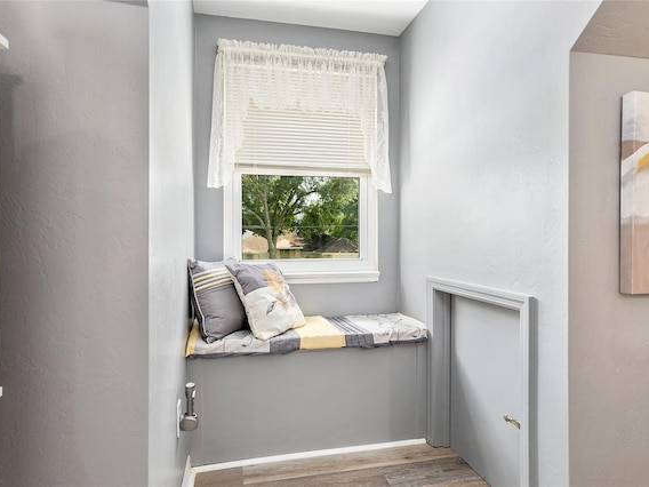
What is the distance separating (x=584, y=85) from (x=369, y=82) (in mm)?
1545

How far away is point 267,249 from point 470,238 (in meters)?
1.34

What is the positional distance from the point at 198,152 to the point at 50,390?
1846 mm

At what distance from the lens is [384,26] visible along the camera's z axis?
271 centimetres

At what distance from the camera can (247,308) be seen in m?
2.20

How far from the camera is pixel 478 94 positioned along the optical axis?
1.95 meters

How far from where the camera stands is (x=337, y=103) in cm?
271

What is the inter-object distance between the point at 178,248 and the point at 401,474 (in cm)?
156

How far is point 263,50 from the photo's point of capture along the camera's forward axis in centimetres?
257

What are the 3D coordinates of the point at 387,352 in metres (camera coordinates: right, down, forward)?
(0.36, 0.63, 2.33)

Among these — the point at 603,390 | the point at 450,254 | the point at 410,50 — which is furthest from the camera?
the point at 410,50

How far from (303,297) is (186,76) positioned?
150 cm

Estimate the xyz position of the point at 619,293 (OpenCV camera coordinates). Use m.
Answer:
(1.06, 0.18, 1.46)

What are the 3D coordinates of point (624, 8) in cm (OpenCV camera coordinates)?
(98, -77, 133)

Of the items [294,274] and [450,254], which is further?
[294,274]

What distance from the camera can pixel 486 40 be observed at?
1891 mm

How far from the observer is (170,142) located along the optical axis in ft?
4.82

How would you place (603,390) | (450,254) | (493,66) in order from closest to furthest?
(603,390) < (493,66) < (450,254)

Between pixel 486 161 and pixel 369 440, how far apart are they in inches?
64.4

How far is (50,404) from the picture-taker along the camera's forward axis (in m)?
0.97

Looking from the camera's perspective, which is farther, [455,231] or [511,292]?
[455,231]

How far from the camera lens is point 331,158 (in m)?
2.76

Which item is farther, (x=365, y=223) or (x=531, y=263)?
(x=365, y=223)
